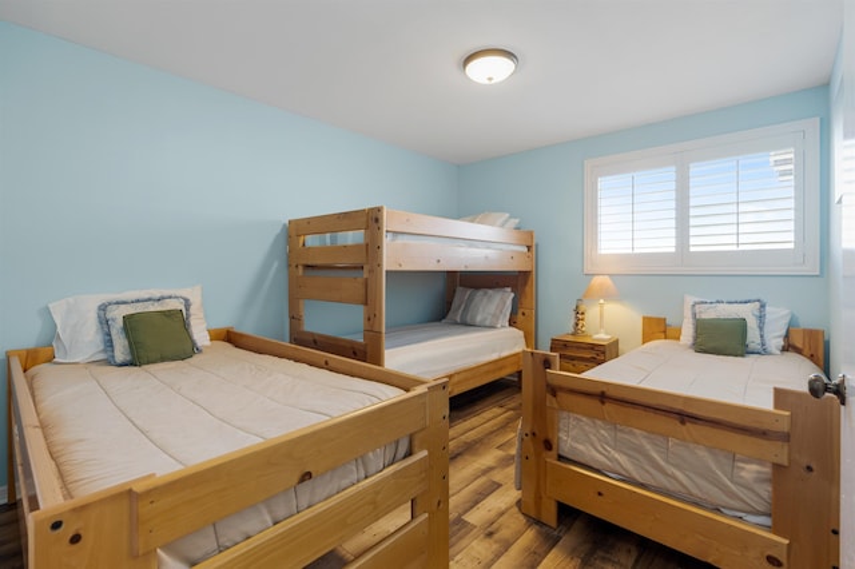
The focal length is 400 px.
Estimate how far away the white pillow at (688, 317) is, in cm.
279.1
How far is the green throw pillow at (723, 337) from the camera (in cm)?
246.5
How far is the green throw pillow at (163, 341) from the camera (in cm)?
202.1
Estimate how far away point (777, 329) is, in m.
2.535
